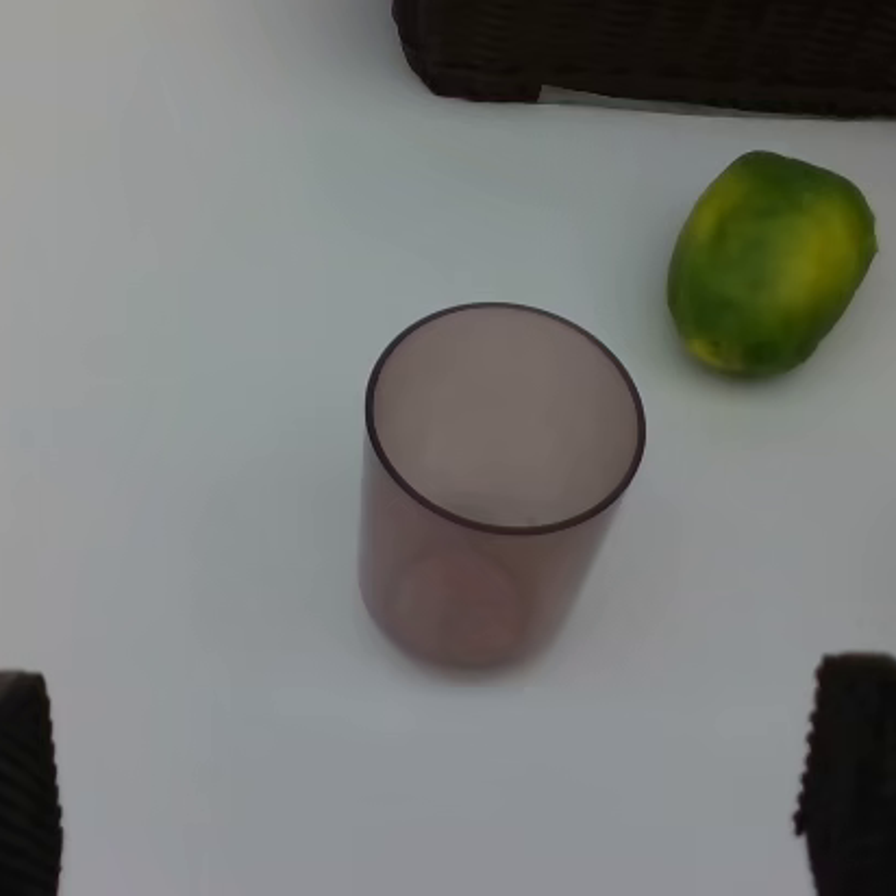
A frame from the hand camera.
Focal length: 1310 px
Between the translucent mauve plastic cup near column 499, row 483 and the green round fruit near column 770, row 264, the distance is 121 mm.
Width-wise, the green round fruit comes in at 60 mm.
